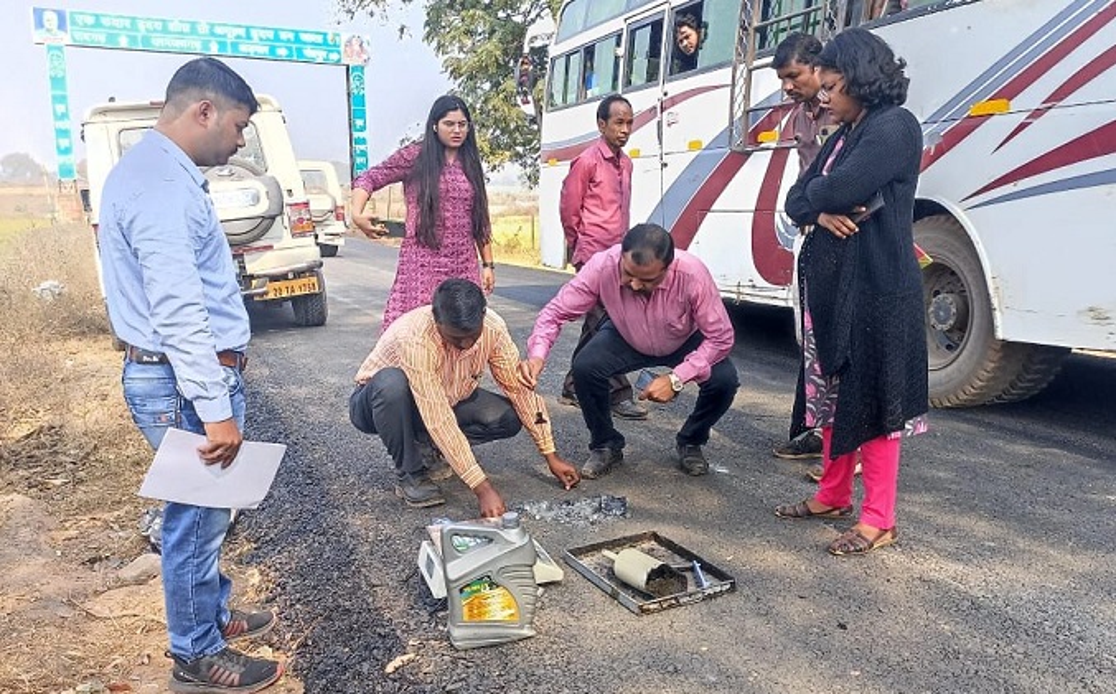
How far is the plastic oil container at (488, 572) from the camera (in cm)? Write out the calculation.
Edge pixels: (488, 520), (488, 646)
Real size: about 36.6 cm
Size in pixels = 646 - 520 = 126 px
Focal length: about 850 px
Distance from the camera = focal length * real size / size in pixels = 850 * 36.6 / 126 = 246.9 cm
